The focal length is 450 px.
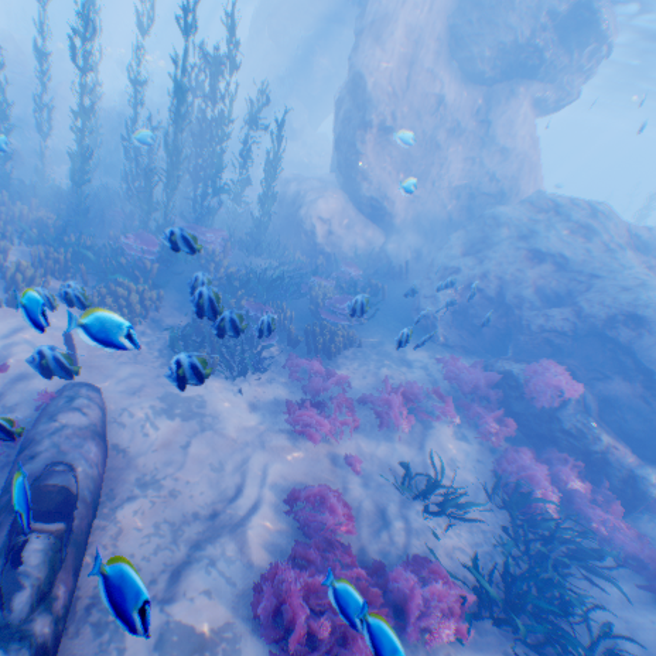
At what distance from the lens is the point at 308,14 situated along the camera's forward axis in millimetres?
27011

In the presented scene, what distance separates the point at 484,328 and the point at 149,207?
1086 cm

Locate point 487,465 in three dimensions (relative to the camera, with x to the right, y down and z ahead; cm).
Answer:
(358, 318, 1070)

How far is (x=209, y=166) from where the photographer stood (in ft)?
49.2

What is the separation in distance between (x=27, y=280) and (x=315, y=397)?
24.8 ft

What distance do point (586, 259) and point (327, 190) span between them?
910cm

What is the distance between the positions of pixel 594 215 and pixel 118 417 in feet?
52.8

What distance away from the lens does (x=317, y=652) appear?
5310 millimetres

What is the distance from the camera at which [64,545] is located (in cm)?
589

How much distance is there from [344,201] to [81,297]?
12923mm

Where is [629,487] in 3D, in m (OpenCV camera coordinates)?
(6.56, 3.53, 10.61)

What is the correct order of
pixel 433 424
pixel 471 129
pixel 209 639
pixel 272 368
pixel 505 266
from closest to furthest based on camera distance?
1. pixel 209 639
2. pixel 433 424
3. pixel 272 368
4. pixel 505 266
5. pixel 471 129

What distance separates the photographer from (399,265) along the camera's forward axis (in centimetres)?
1707

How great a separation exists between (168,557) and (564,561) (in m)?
7.22

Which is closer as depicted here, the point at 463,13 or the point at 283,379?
the point at 283,379

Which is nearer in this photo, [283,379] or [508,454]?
[508,454]

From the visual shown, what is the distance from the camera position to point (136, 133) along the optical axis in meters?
13.1

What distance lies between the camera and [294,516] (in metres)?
7.90

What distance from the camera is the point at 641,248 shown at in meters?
17.0

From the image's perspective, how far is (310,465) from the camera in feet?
30.2

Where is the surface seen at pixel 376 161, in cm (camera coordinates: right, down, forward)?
(174, -625, 1779)

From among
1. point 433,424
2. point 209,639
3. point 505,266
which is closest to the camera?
point 209,639

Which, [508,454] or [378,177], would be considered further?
[378,177]
